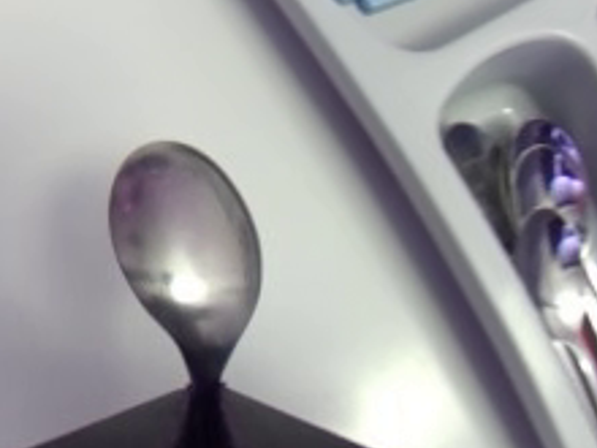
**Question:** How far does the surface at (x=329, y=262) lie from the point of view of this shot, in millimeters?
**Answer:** about 178 millimeters

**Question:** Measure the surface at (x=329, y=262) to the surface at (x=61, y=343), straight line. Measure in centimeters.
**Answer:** about 8.0 centimeters

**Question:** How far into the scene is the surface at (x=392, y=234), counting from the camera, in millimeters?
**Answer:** about 183 millimeters

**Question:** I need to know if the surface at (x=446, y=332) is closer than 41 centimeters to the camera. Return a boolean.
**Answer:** true

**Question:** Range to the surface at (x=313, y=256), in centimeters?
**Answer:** about 17.8 centimeters

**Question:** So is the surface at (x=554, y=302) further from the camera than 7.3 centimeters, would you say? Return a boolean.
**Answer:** true

